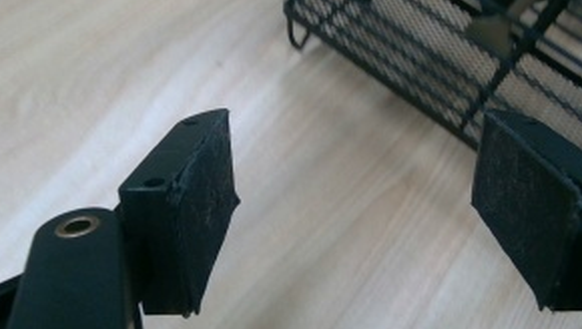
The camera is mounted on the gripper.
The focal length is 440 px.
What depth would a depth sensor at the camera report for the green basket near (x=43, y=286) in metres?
I'd need a view that shows the green basket, and this one doesn't.
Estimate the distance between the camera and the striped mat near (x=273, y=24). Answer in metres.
This image doesn't seem to have a striped mat in it.
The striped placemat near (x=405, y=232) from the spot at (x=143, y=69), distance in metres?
I can't answer that: there isn't a striped placemat in the photo.
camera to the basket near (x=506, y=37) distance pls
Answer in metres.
0.200m
